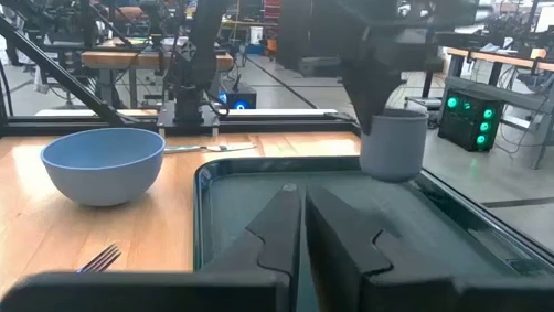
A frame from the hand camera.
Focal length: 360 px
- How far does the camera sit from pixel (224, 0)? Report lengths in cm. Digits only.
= 62.3
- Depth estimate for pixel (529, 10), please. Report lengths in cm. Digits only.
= 346.7
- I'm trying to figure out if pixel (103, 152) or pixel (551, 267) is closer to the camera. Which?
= pixel (551, 267)
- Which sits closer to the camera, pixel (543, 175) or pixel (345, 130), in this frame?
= pixel (345, 130)
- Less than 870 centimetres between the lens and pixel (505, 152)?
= Yes.
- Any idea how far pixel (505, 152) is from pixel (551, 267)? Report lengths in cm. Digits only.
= 388.7
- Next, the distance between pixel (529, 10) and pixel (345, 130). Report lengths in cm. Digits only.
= 376.1
